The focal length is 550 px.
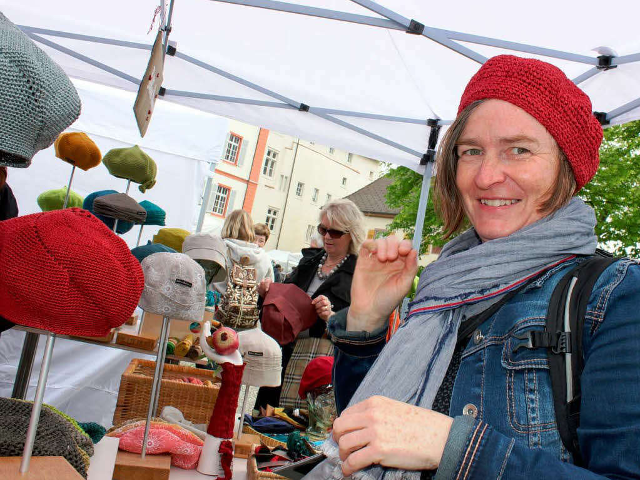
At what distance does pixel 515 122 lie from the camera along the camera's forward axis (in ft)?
3.82

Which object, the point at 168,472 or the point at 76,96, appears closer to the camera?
the point at 76,96

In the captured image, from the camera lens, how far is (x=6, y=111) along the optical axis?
3.38 feet

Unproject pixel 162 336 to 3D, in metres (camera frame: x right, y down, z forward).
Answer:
(-0.61, 0.38, 2.16)

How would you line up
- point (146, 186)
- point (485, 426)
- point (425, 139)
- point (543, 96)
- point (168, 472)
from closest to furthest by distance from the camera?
point (485, 426), point (543, 96), point (168, 472), point (146, 186), point (425, 139)

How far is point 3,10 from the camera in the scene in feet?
13.9

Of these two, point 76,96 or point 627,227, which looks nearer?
point 76,96

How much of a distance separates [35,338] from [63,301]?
2355 mm

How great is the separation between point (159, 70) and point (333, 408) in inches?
82.8

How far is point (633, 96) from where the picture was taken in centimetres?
374

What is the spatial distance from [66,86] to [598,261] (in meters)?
1.11

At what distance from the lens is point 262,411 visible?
2.99 meters

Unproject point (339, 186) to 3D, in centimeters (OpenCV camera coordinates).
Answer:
(118, -327, 3369)

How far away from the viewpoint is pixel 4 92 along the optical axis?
1013mm

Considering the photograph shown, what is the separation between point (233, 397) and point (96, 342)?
0.90 m

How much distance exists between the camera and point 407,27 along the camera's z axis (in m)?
3.42

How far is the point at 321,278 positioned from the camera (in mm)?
3783

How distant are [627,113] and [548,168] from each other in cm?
329

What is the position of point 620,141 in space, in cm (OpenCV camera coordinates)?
(652, -215, 1204)

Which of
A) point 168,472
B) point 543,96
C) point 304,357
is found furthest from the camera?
point 304,357

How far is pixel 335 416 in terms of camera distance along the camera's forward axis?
250cm

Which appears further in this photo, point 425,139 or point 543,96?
point 425,139

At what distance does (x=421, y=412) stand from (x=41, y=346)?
4578 mm
